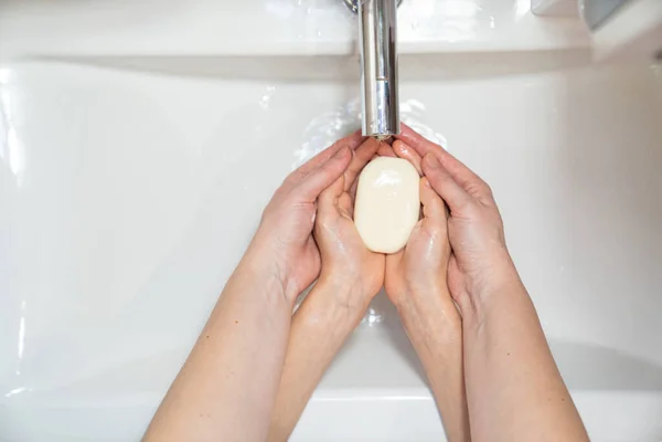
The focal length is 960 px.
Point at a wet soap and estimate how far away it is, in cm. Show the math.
Location: (386, 203)
Opposite edges: (382, 252), (392, 158)
Span in pixels = √((392 - 382)² + (252 - 158)²) = 95 px
Actual span ≈ 8.5 cm
Distance from the camera = focal length · actual span / span in pixels = 960 · 8.5 / 95 = 85.9 cm
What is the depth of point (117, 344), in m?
0.941
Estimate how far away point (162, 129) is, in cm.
95.3
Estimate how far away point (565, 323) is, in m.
0.952
